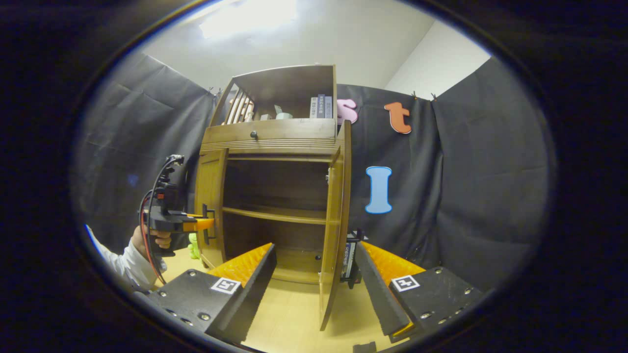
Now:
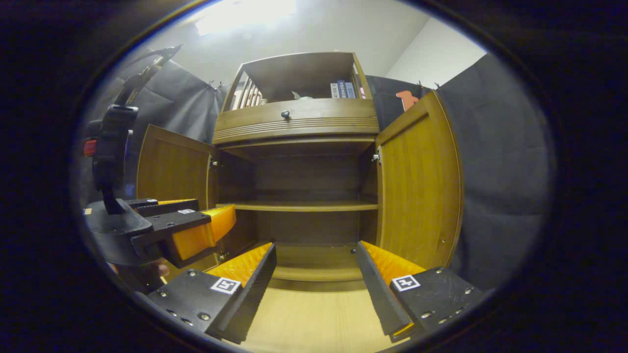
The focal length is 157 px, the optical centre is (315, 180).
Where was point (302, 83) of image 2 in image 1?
[288, 94]
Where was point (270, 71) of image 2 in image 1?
[258, 83]
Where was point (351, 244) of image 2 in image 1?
[319, 251]
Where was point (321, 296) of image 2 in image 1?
[276, 292]
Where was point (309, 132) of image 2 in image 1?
[271, 152]
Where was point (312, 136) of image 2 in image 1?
[274, 154]
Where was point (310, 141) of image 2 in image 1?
[272, 159]
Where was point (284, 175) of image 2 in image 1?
[264, 183]
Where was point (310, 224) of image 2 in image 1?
[284, 228]
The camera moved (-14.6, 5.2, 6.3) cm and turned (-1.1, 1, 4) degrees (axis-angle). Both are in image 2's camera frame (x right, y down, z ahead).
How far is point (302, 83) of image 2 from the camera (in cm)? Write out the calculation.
Match in image 1: (288, 94)
Lens distortion: too large to triangulate
Depth by eye ≈ 82.1 cm
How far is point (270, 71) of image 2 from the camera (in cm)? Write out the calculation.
Match in image 1: (258, 83)
Lens distortion: too large to triangulate
Depth by eye ≈ 67.6 cm
